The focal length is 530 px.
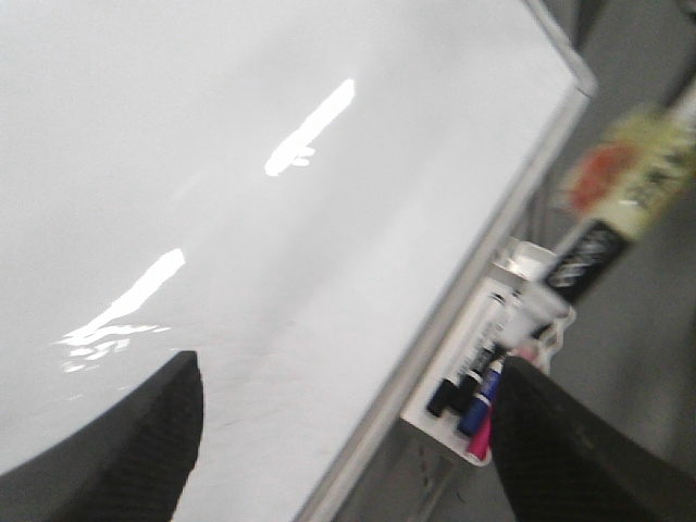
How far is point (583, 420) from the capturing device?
0.088 m

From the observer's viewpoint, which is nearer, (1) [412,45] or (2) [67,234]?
(2) [67,234]

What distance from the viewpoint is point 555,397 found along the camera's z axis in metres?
0.095

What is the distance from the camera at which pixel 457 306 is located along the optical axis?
0.363 m

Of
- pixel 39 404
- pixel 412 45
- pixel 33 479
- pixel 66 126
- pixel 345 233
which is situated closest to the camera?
pixel 33 479

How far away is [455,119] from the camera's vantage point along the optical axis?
0.388 metres

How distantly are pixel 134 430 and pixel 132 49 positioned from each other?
0.793ft

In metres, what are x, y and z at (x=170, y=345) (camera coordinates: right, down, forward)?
(-0.087, 0.052, 0.262)

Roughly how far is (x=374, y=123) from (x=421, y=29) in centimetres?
8.8

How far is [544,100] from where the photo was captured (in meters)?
0.444

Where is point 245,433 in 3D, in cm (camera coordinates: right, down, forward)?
(-5.3, 9.9, 27.6)

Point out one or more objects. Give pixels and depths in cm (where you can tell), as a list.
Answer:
- whiteboard (218, 218): 28.4 cm
- taped marker (609, 207)

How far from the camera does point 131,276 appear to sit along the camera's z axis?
25.7 cm

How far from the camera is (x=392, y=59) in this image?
366 millimetres

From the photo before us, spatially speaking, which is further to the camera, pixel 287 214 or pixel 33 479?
pixel 287 214

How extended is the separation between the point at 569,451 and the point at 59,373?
0.222m

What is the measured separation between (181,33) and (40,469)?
0.265m

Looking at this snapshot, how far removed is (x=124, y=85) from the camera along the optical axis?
0.269m
